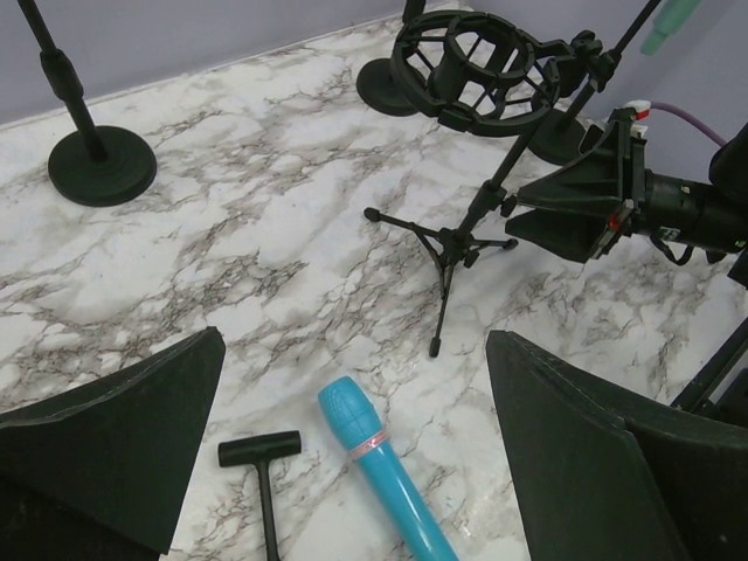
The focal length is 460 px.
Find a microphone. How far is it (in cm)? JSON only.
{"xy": [348, 411], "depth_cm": 41.3}
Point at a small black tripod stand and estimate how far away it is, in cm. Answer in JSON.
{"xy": [461, 248], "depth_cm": 49.8}
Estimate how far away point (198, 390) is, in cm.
12.9
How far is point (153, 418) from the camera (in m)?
0.104
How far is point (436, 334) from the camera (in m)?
0.498
